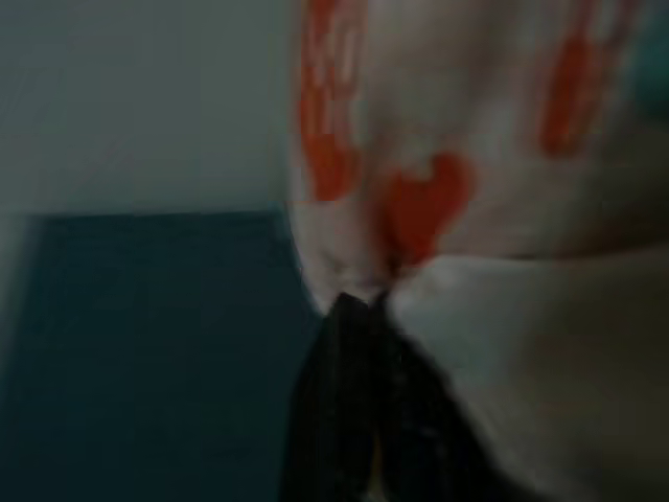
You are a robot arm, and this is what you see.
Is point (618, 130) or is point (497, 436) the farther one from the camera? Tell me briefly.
Point (618, 130) is the more distant one.
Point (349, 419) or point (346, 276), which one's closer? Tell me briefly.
I'd say point (349, 419).
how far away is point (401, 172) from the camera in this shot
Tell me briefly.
I'd estimate 8.2cm.
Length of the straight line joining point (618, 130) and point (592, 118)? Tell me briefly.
Roughly 0.7cm.
